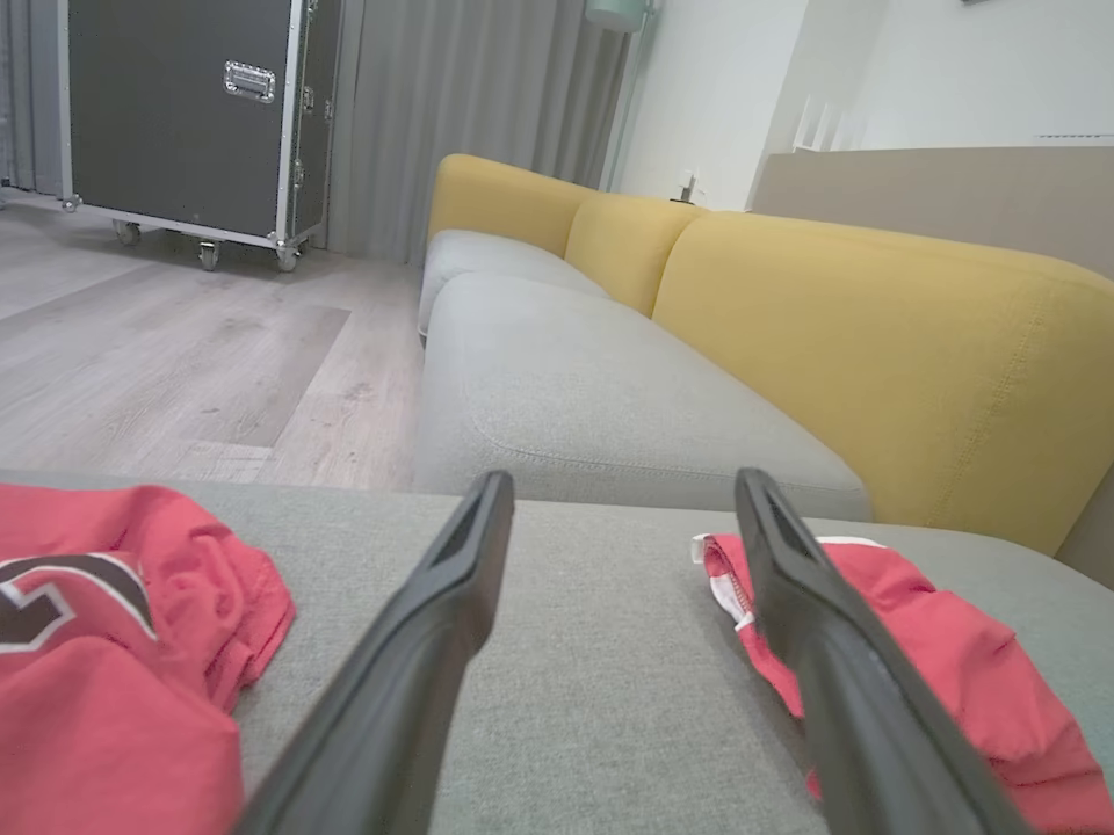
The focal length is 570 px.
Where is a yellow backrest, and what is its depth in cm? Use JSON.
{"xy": [952, 355], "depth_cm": 74.4}
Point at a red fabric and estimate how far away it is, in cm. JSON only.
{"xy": [962, 647], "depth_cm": 26.9}
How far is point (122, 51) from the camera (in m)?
1.773
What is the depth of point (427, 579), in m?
0.077
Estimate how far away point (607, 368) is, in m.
0.827
